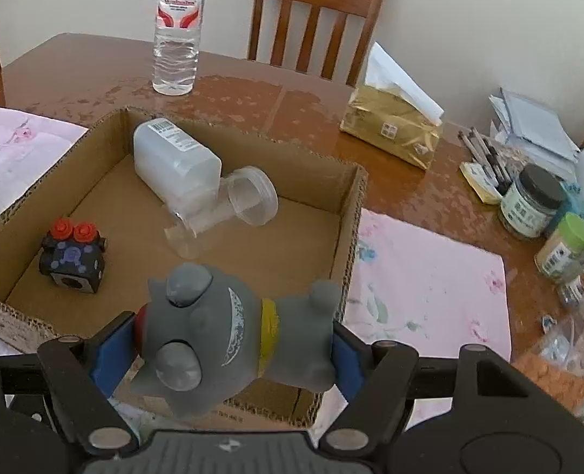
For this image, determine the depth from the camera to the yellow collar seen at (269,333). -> The yellow collar seen at (269,333) appears at a camera distance of 119 mm.
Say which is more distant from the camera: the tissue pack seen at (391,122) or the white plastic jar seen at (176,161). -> In this photo, of the tissue pack seen at (391,122) and the white plastic jar seen at (176,161), the more distant one is the tissue pack.
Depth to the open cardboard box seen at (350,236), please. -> The open cardboard box seen at (350,236) lies at roughly 304 mm from the camera.
